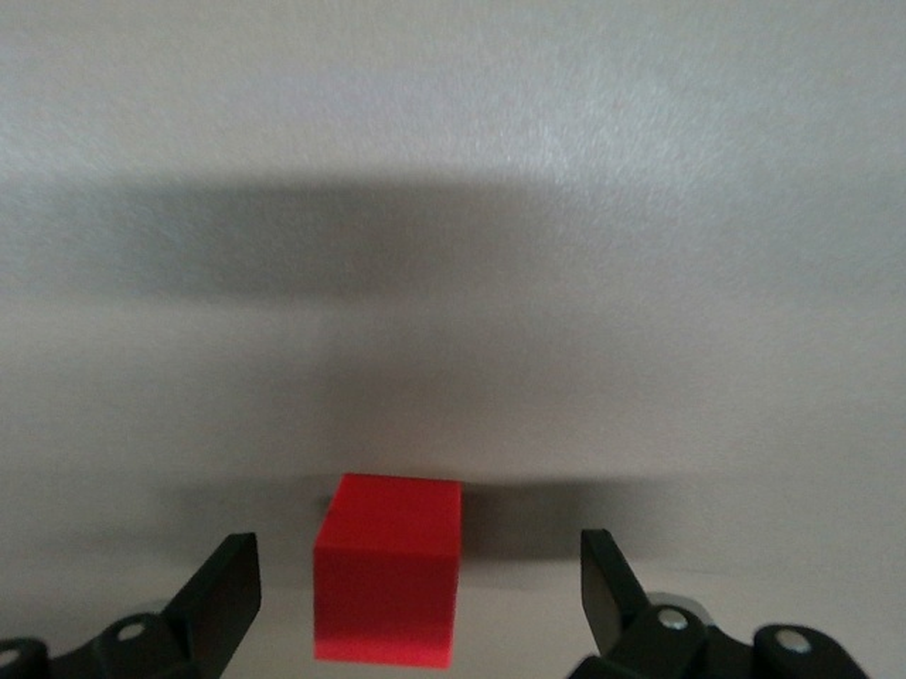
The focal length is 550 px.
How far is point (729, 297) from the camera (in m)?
0.146
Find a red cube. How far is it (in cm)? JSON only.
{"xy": [388, 541], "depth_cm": 13.7}
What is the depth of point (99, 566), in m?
0.172
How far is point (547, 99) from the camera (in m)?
0.133
